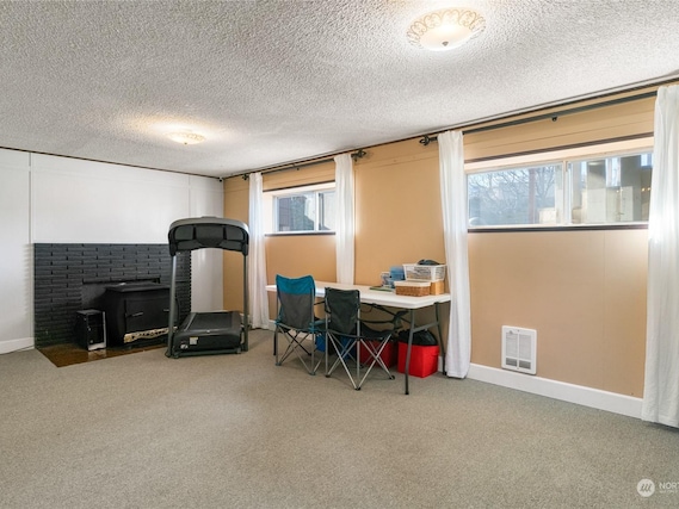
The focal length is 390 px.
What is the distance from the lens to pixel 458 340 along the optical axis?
373 cm

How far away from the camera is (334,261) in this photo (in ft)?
16.8

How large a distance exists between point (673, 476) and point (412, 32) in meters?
2.84

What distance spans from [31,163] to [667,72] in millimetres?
6469

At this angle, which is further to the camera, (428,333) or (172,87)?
(428,333)

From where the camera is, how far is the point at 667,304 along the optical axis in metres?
2.64

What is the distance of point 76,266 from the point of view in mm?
5231

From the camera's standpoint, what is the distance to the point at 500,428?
2727mm

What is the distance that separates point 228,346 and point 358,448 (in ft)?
8.52

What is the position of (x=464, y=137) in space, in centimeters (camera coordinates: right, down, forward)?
(123, -115, 380)

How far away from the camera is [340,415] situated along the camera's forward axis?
295cm

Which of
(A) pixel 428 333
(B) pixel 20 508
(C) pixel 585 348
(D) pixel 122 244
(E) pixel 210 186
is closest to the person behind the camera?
(B) pixel 20 508

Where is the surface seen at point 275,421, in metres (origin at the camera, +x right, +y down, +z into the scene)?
(-0.47, 1.22, 2.85)

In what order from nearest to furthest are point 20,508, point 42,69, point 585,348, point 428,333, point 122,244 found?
point 20,508
point 42,69
point 585,348
point 428,333
point 122,244

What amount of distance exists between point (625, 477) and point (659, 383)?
91 centimetres

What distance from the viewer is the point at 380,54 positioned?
242 cm

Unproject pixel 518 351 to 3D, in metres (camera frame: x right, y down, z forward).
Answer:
(1.62, 0.87, 3.50)

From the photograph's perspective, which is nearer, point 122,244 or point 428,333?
point 428,333

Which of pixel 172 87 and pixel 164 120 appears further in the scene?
pixel 164 120

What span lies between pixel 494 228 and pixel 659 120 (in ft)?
4.59

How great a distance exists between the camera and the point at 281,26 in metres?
2.12

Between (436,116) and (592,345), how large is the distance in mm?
2355

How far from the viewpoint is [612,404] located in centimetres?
300
